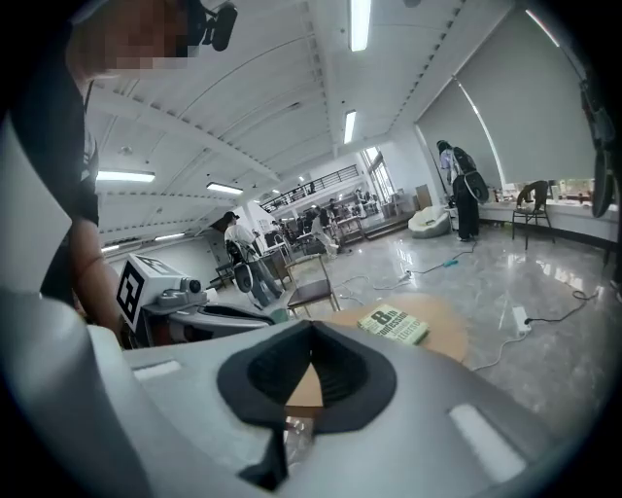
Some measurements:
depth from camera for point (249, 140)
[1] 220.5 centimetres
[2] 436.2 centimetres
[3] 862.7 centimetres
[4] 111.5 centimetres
1
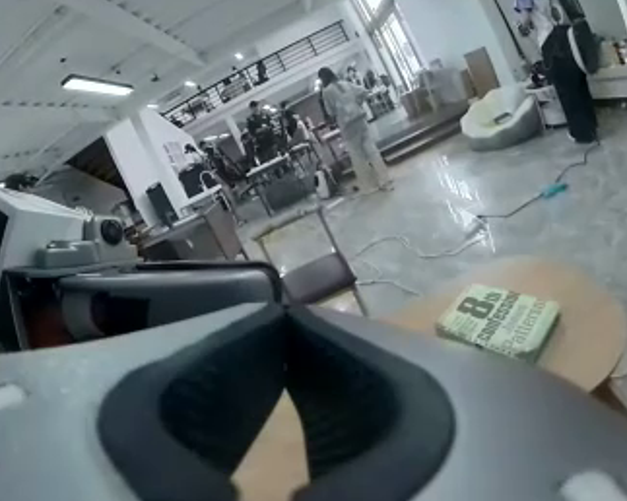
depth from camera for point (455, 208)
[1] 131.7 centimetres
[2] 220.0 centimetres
2
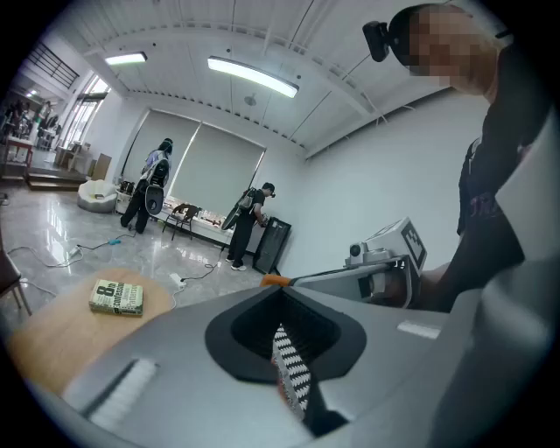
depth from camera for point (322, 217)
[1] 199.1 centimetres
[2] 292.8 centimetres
1
